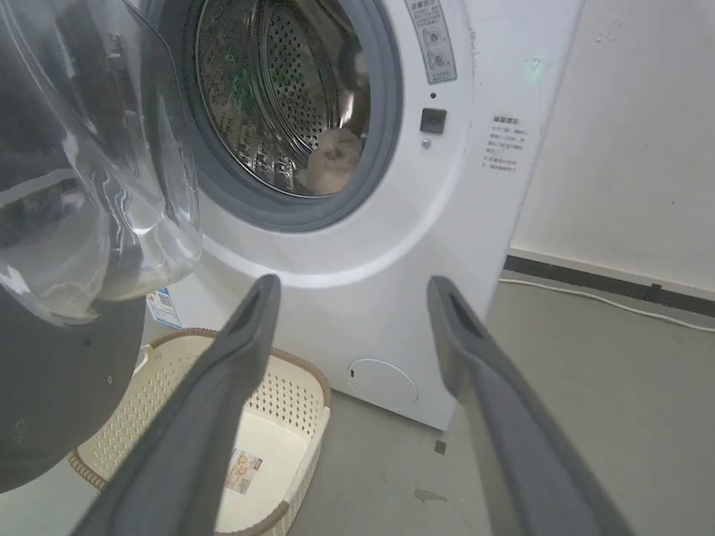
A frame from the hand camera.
> Next, the distance between the spot at (252, 200) and the spot at (450, 148). Measure in mm. A rough figure will do.
293
> From where this photo was taken, how far away is the steel drum at (284, 96)? Measure in mm. A rough figure will do. (Use missing if it's out of view.)
783
